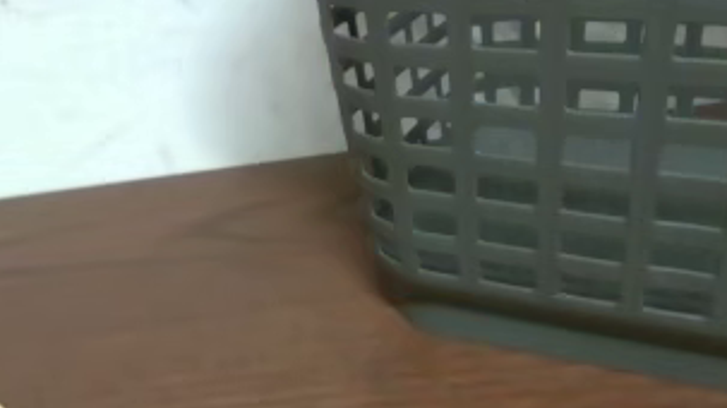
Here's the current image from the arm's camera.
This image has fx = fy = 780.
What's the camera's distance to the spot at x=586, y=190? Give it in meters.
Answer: 0.34
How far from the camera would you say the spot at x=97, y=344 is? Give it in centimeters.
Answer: 42
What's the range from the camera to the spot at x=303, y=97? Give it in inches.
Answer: 24
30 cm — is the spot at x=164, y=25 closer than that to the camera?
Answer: No
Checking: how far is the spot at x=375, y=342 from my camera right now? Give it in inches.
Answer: 16
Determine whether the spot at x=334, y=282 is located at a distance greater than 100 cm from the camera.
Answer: No
